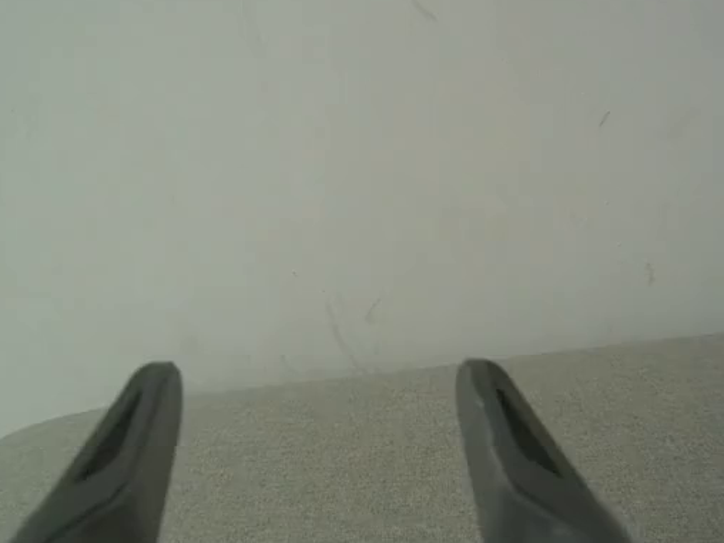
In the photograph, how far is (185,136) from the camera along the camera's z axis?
0.549 m

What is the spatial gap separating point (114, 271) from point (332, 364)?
0.208 meters

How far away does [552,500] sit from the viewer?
0.076m

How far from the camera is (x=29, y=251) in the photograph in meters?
0.606

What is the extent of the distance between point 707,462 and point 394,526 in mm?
143

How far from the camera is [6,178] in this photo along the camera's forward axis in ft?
1.901

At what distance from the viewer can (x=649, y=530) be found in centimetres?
28.1

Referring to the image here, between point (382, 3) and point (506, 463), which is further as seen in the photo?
point (382, 3)

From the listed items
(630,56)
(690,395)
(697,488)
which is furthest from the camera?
(630,56)

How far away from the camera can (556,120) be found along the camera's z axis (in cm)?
51.6

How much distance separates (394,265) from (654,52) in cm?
24.8

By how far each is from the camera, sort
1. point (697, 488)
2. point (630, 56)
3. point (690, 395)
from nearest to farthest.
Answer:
1. point (697, 488)
2. point (690, 395)
3. point (630, 56)

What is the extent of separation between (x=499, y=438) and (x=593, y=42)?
0.465 meters

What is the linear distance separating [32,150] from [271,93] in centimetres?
20.9

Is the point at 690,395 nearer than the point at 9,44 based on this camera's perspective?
Yes

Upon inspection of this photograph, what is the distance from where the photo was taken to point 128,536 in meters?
0.079

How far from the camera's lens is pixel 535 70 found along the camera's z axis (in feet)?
1.646

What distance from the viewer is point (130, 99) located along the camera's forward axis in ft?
1.771

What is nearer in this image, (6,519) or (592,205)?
(6,519)

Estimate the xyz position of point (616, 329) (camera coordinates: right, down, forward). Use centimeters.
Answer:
(21.2, 4.9, 58.9)

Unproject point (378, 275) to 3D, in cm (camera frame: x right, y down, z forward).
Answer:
(1.3, 0.4, 58.6)

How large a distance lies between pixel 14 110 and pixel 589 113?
445mm

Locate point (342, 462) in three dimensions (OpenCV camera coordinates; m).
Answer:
(-0.011, 0.105, 0.383)
